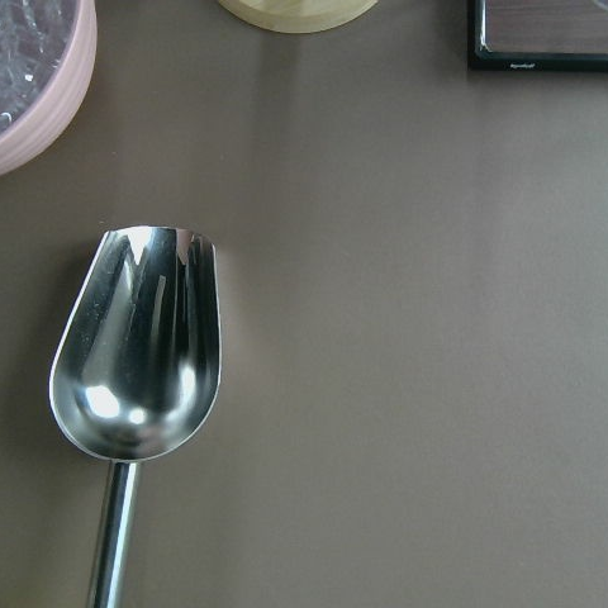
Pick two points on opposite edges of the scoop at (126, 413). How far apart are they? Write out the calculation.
Real span ≈ 8.6 cm
Endpoints: (49, 384), (188, 437)
Span in pixels = √((188 - 49)² + (437 - 384)²) = 149 px
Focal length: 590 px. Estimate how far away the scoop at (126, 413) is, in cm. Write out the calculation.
Depth = focal length · real span / span in pixels = 590 · 8.6 / 149 = 34.1 cm
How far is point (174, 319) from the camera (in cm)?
36.3
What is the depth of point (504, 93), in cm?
39.2
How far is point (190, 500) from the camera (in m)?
0.370
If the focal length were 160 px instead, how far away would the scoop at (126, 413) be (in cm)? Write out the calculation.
Depth = focal length · real span / span in pixels = 160 · 8.6 / 149 = 9.2 cm
